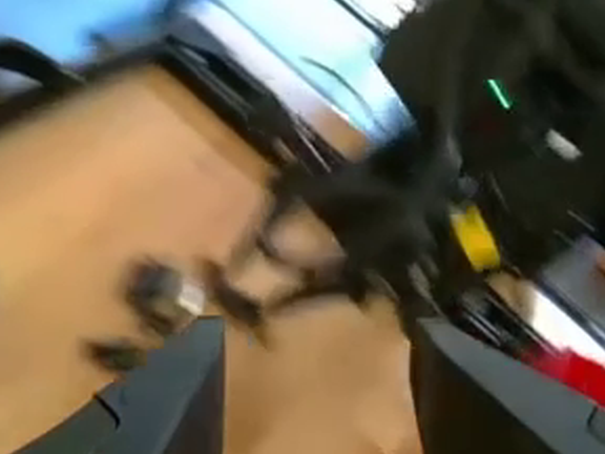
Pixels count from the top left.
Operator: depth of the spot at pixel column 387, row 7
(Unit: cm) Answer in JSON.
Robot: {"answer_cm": 326.7}
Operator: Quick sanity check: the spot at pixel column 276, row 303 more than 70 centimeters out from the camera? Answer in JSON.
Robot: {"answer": false}
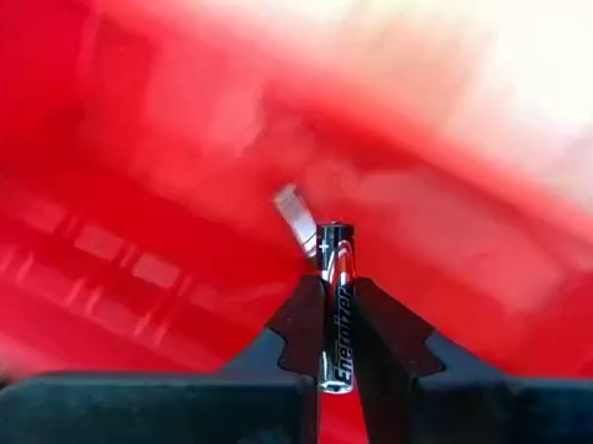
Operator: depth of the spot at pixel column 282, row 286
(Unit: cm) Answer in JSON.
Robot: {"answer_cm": 18.3}
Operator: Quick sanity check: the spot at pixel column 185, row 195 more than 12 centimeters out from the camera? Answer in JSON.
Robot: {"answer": true}
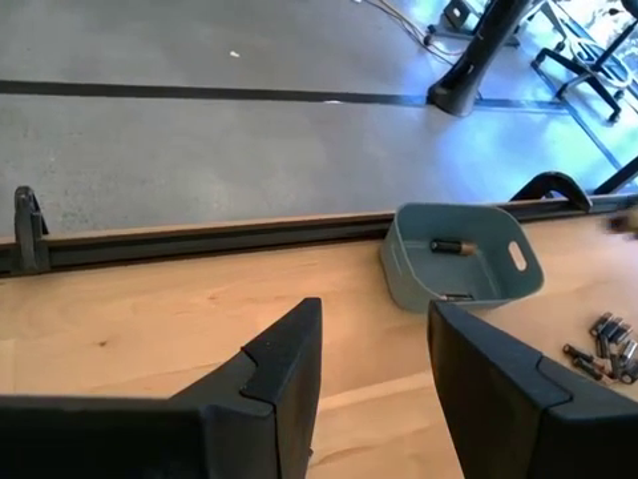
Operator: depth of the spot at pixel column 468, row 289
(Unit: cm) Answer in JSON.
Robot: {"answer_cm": 46.1}
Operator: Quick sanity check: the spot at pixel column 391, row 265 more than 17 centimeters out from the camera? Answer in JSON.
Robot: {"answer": true}
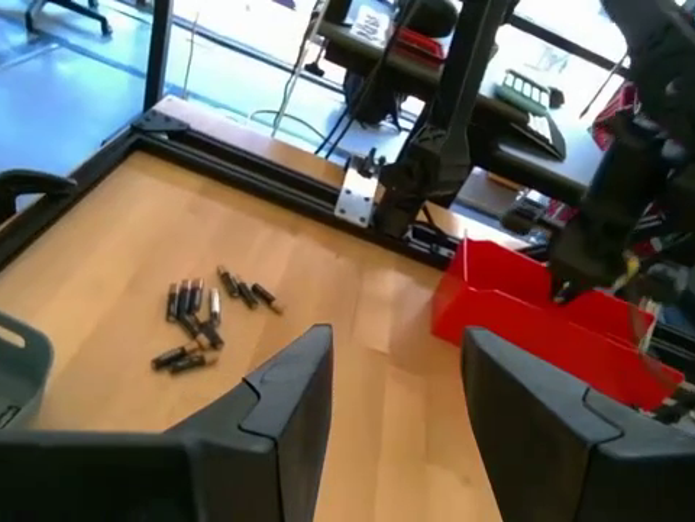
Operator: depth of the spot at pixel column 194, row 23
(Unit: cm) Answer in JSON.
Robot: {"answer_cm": 287.5}
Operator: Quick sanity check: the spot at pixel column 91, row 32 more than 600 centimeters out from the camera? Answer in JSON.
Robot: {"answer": false}
